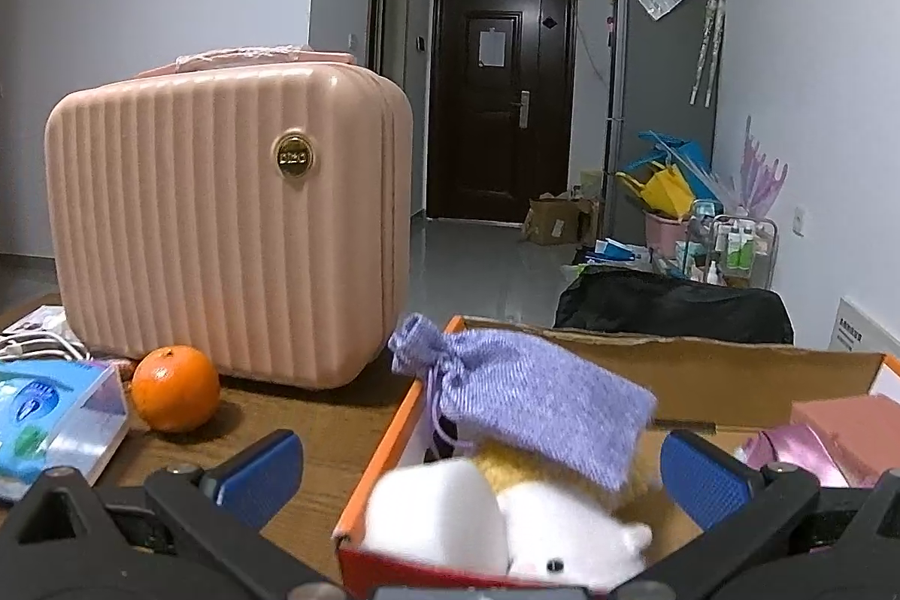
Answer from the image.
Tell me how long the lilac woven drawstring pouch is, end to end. 12.1 centimeters
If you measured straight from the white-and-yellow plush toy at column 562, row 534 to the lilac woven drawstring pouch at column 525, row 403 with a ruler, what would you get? 5.8 centimeters
